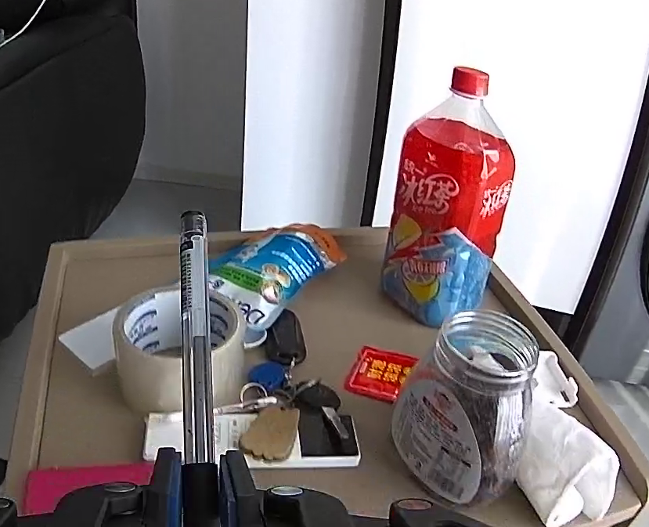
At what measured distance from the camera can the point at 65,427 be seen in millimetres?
354

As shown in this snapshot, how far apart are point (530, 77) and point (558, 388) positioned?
657 mm

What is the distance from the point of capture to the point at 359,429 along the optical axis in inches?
15.46

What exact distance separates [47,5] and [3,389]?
2.814ft

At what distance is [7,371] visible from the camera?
967 mm

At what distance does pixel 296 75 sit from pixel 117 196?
623 mm

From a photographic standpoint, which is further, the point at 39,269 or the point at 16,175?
the point at 39,269

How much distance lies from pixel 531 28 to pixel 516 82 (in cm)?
10.0

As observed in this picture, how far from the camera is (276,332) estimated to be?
0.46 m

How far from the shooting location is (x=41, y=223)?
3.308ft

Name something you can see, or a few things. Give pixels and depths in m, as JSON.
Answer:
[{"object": "pen", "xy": [193, 344], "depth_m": 0.149}]

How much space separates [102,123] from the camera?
1240mm

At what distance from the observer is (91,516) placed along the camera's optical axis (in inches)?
3.13

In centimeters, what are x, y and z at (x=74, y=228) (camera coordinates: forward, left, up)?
(115.7, 52.3, 8.2)

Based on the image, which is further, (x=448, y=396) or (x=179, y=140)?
(x=179, y=140)

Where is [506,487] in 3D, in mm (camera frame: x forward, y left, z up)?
(341, -121, -136)

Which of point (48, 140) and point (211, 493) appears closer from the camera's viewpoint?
point (211, 493)

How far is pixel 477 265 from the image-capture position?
0.48m
